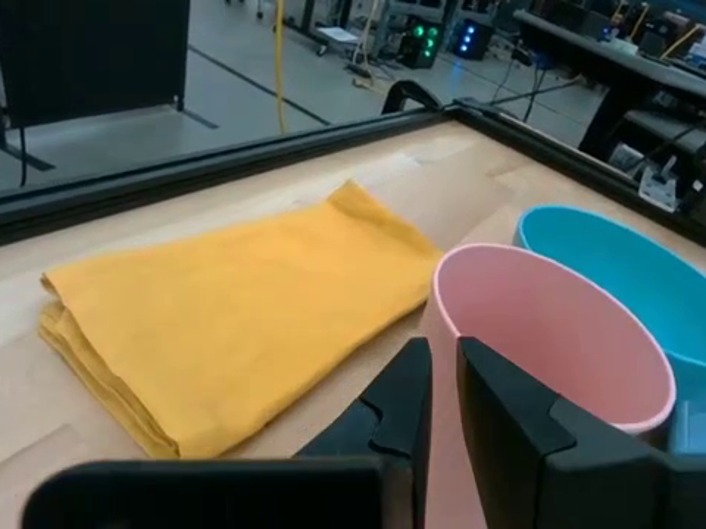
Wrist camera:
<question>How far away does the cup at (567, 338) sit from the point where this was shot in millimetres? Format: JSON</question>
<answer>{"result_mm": 172}</answer>
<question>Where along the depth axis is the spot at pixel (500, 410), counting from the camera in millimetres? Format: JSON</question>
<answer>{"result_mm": 72}</answer>
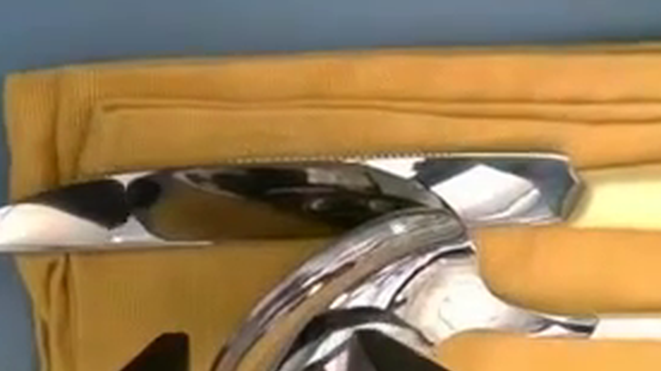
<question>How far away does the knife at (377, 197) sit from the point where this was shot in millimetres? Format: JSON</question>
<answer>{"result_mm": 117}</answer>
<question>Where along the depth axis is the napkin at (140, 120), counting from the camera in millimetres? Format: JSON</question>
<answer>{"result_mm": 95}</answer>
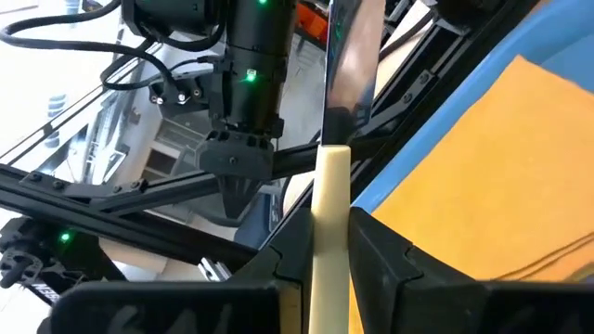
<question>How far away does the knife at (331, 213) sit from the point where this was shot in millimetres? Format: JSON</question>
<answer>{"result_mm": 98}</answer>
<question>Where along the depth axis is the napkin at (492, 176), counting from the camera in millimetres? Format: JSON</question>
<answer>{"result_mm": 172}</answer>
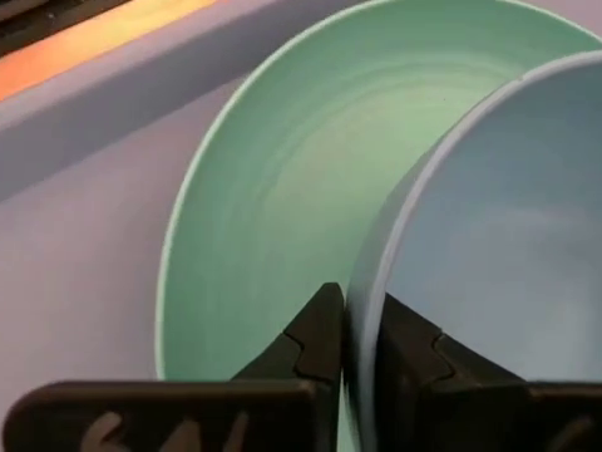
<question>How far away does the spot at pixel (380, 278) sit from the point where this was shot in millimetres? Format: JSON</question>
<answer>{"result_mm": 79}</answer>
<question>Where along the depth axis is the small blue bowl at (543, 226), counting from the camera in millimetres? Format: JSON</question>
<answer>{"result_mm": 130}</answer>
